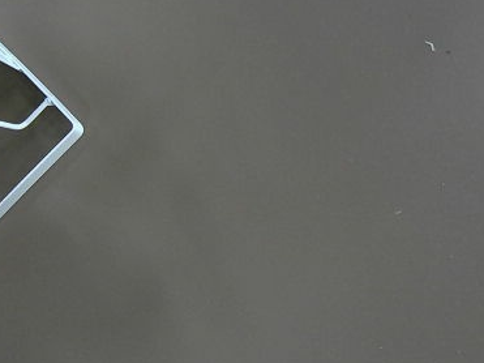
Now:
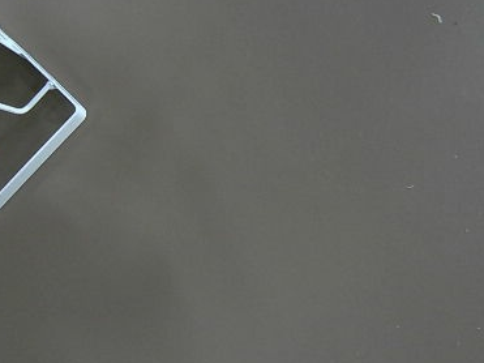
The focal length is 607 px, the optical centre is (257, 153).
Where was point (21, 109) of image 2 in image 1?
[19, 124]
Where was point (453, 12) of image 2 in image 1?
[446, 40]
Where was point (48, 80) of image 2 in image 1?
[47, 96]
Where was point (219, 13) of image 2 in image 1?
[216, 34]
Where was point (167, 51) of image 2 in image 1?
[164, 70]
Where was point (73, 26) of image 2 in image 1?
[72, 42]
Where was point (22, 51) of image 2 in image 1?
[22, 67]
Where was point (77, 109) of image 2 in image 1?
[74, 125]
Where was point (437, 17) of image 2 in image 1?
[430, 45]
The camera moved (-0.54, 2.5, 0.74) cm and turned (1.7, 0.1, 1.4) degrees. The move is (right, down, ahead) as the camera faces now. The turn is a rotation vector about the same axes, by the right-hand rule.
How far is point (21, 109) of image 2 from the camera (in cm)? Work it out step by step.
Match in image 1: (19, 124)
Lens distortion: small
Without the rotation = (19, 124) rotated by (-1.7, -0.1, -1.4) degrees = (18, 148)
Shift in y = 148 - 109 = 39 px
Pixels from centre = 148 - 153 = -5 px
Depth = (focal length · move down - pixels from centre · move ahead) / shift = (607 · 2.5 - (-5) · 0.74) / 39 = (1517.5 - (-3.7)) / 39 = 1521.2 / 39 = 39.0 cm
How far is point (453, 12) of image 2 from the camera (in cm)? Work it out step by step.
Match in image 1: (446, 40)
Lens distortion: small
Without the rotation = (446, 40) rotated by (-1.7, -0.1, -1.4) degrees = (441, 54)
Shift in y = 54 - 12 = 42 px
Pixels from centre = 54 - 153 = -99 px
Depth = (focal length · move down - pixels from centre · move ahead) / shift = (607 · 2.5 - (-99) · 0.74) / 42 = (1517.5 - (-73.26)) / 42 = 1590.76 / 42 = 37.9 cm
